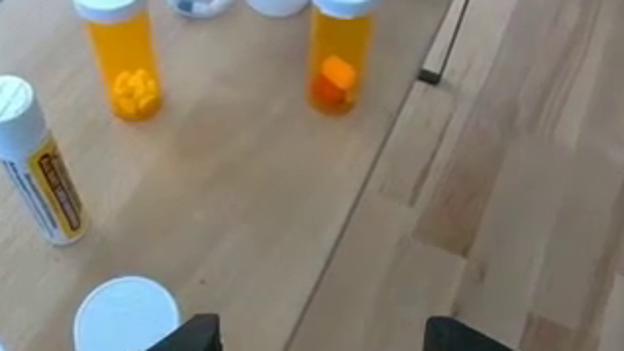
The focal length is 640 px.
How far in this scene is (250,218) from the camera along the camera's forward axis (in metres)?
0.243

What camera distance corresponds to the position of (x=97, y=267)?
227 mm

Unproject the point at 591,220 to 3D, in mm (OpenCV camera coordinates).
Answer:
(185, 31, 432)

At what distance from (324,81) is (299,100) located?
1.9cm

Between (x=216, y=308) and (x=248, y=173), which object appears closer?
(x=216, y=308)

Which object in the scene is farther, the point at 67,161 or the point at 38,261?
the point at 67,161

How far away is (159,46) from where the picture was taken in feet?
0.965

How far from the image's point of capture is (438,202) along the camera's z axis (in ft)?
1.417

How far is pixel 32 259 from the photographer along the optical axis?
0.227 meters

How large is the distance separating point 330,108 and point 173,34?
8.4 cm

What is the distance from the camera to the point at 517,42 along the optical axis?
0.526 metres

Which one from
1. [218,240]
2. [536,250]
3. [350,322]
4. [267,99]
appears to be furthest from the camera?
[536,250]

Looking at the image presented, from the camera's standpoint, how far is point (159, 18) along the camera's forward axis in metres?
0.304

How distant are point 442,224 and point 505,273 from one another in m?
0.050

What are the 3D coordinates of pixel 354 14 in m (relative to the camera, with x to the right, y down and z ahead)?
(0.014, -0.056, 0.231)

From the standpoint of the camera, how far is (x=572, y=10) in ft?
1.809

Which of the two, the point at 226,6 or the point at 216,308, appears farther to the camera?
the point at 226,6

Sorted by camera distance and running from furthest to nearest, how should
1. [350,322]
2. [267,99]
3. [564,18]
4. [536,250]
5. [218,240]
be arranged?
[564,18] > [536,250] > [350,322] > [267,99] > [218,240]

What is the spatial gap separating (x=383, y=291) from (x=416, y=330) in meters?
0.032

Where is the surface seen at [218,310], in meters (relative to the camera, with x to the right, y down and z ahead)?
(-0.033, 0.048, 0.221)

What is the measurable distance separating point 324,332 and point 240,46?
175 mm

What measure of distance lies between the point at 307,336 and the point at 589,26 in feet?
1.170

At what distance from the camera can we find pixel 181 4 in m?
0.299
